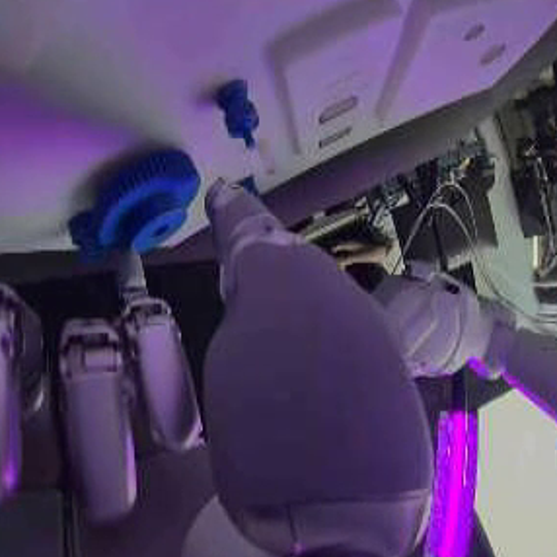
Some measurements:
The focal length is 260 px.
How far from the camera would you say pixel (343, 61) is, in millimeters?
Pixel (343, 61) sits about 98 mm away.
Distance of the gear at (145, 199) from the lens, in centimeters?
Close to 11.2 cm.
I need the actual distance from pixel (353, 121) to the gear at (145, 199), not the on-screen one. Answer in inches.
Looks like 5.6 in.
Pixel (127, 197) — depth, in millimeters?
About 102 mm from the camera.
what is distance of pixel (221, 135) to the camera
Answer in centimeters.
Approximately 12.7 cm.
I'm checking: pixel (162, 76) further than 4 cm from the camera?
Yes.
